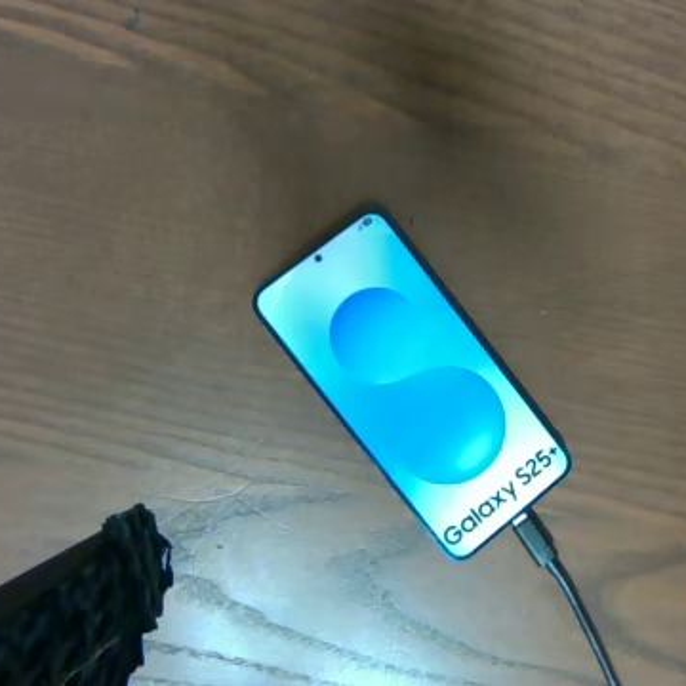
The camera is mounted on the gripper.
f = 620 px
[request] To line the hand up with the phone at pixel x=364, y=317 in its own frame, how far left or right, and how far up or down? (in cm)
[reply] 3.2 cm to the left, then 4.2 cm down
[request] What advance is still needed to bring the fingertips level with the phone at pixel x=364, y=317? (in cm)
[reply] About 19.0 cm
